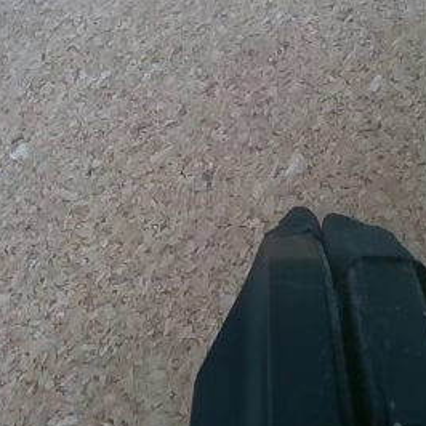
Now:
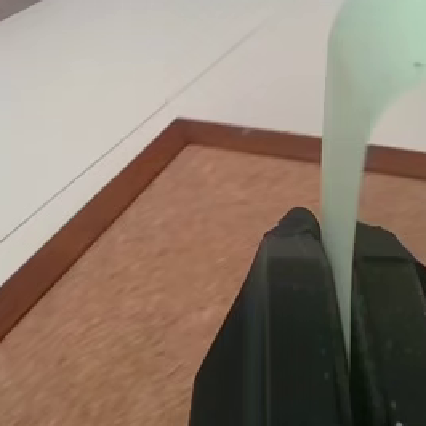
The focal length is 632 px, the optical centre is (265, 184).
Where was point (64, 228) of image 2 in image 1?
out of view
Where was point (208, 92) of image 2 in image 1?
out of view
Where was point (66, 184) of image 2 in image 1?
out of view
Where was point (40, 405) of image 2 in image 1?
out of view
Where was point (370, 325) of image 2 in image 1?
on the gripper
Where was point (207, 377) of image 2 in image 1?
on the gripper
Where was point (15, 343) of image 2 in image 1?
out of view
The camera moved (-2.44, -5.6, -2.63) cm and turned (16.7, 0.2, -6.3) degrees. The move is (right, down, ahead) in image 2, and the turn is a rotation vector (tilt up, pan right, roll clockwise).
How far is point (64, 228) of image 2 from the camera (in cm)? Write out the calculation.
In image 1: out of view, so can't triangulate
Depth ≈ 25.8 cm
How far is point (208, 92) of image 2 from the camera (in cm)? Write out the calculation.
In image 1: out of view, so can't triangulate
Depth ≈ 37.2 cm
